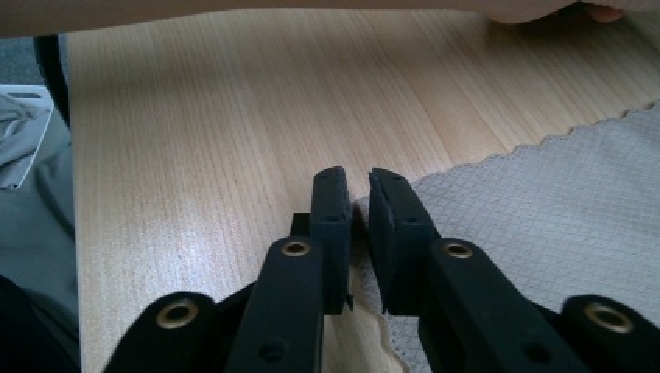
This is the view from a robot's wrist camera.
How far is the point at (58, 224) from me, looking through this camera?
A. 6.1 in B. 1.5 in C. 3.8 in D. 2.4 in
A.
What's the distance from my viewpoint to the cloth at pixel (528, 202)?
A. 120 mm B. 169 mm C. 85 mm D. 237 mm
A.
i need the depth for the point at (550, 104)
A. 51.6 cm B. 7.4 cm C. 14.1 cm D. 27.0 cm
C.
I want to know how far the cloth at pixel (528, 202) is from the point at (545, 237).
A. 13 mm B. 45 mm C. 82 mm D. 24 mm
A.
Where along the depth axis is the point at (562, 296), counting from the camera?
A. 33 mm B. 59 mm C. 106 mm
C.
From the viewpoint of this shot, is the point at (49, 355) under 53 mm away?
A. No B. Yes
A.
